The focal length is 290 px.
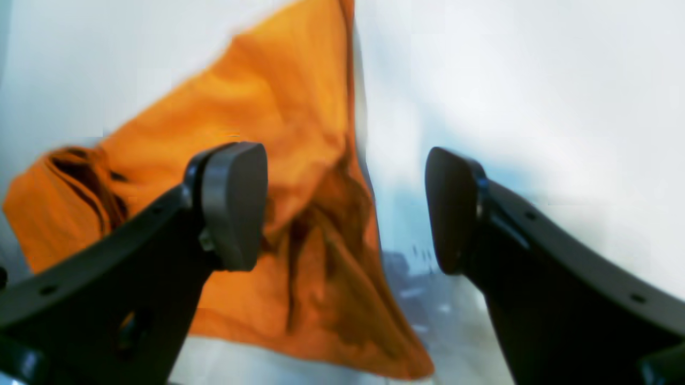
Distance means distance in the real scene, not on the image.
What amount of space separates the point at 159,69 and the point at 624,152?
0.272m

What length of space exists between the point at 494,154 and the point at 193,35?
0.197 metres

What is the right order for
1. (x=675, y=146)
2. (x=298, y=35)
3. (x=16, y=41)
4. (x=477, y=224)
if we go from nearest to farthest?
(x=477, y=224) → (x=675, y=146) → (x=298, y=35) → (x=16, y=41)

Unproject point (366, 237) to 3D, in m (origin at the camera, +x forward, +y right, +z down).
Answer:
(0.163, 0.013, 0.025)

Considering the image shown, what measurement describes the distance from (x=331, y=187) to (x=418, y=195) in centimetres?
4.8

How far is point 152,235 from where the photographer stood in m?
0.065

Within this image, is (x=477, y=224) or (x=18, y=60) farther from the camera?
(x=18, y=60)

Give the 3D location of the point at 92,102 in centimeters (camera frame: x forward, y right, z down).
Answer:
(25.8, -22.3, -8.1)

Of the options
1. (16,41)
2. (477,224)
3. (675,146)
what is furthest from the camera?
(16,41)

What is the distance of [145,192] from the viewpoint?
231 millimetres

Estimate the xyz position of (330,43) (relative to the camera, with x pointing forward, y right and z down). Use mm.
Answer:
(151, -6, -77)

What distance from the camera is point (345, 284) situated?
0.563 feet

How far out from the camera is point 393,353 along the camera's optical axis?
0.167m

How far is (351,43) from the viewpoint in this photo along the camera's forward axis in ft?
0.486

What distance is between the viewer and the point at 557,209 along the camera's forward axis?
0.123m

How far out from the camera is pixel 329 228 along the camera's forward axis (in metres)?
0.171

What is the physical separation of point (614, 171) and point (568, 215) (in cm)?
2.3

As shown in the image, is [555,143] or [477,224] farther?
[555,143]

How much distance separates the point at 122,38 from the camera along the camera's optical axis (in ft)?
0.741

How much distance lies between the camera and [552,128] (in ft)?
0.389

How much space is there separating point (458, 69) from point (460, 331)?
0.131m
